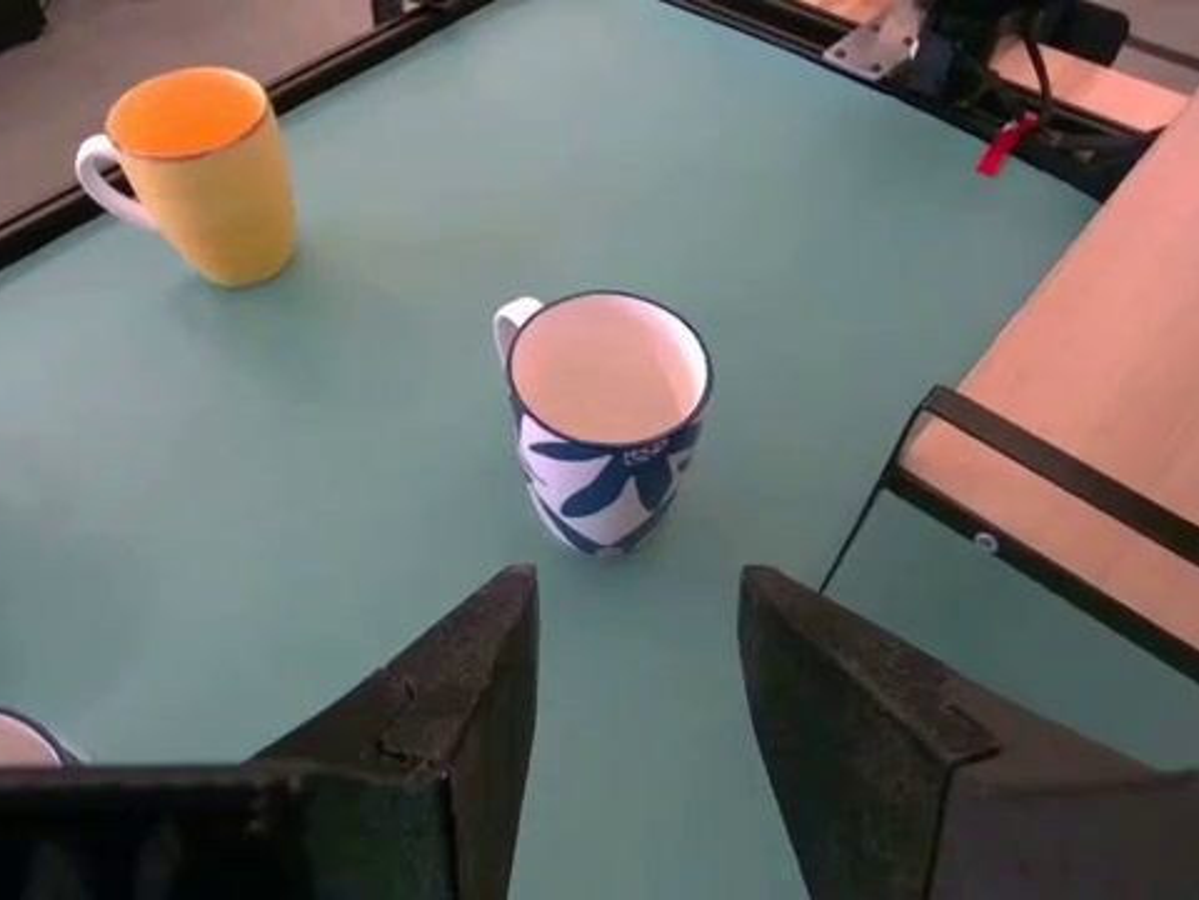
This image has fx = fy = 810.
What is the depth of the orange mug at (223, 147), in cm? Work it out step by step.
Real span ≈ 10.2 cm
Edge pixels: (163, 236), (264, 90)
Span in the image = sqrt((264 - 163)^2 + (236 - 90)^2) = 178 px
Depth = focal length * real span / span in the image = 810 * 10.2 / 178 = 46.4 cm
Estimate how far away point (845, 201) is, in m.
0.553
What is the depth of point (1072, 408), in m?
0.265
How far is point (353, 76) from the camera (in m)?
0.644
